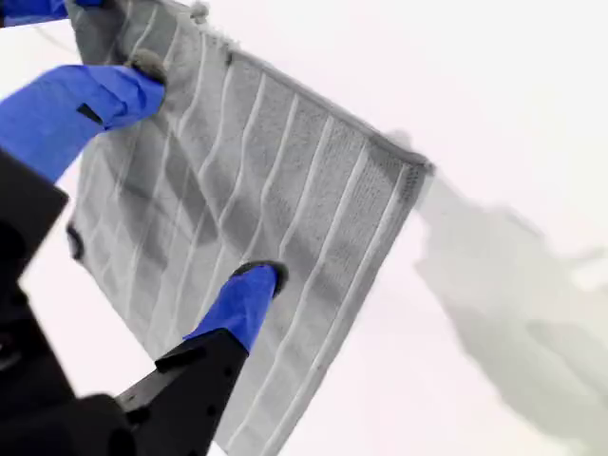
In camera coordinates, the point at (442, 332) has a depth of twenty-one centimetres.
In camera coordinates, the point at (564, 47) has a depth of sixteen centimetres.
In camera coordinates, the point at (338, 59) has a depth of twenty centimetres.
In camera coordinates, the point at (416, 99) has a depth of nineteen centimetres.
In camera coordinates, the point at (519, 167) has a depth of eighteen centimetres.
In camera coordinates, the point at (454, 382) has a depth of twenty-one centimetres.
